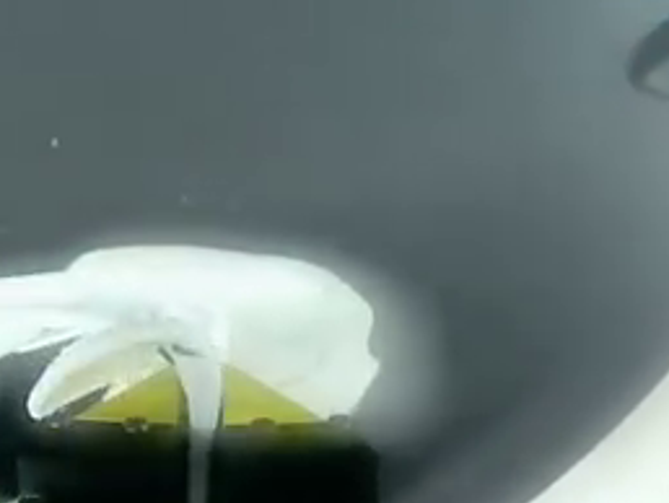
| lens-to-pixel (289,162) distance (centimeters) | 25.7 |
| Euclidean distance pixel (45,143) to pixel (270,53) (centimeters) | 11.8 |
| pixel (413,105) camera depth (centimeters) | 29.4 |
